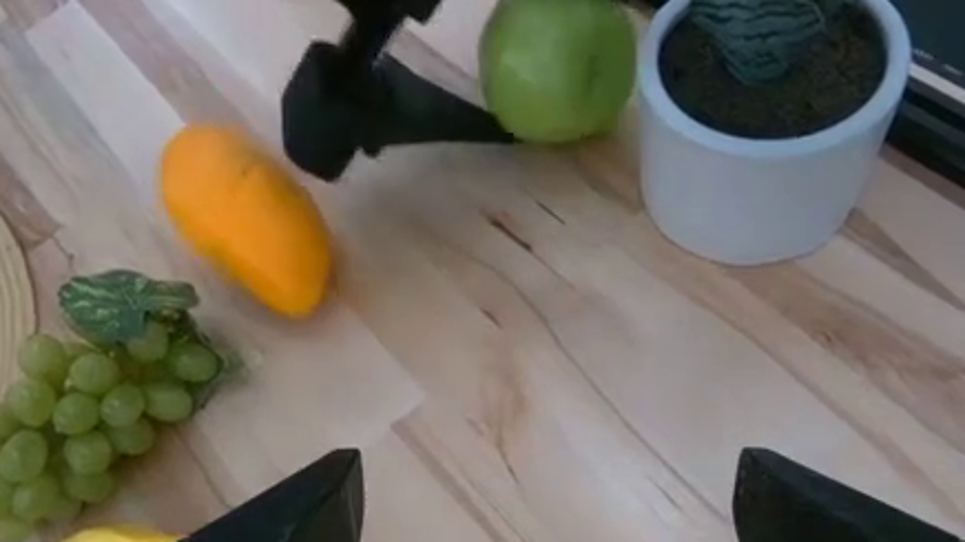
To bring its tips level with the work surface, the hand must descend 17.3 centimetres.
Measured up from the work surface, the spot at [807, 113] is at 6.7 centimetres.
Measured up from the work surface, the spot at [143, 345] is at 4.2 centimetres.
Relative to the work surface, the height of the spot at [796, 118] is 6.7 centimetres.
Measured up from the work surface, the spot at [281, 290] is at 2.9 centimetres.
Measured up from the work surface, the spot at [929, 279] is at 0.0 centimetres.
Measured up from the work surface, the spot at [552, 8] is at 6.3 centimetres.
